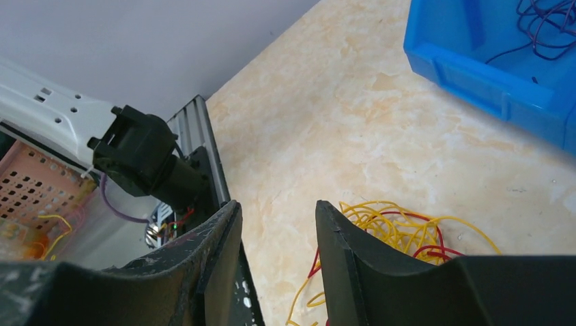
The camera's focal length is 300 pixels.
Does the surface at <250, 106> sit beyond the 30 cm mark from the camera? yes
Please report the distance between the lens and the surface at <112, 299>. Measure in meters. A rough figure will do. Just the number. 0.04
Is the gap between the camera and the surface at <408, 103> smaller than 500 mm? yes
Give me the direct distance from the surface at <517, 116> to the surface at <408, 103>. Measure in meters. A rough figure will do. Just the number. 0.12
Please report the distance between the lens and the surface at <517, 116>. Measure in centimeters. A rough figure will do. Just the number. 20
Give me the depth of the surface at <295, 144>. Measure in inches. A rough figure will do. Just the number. 15
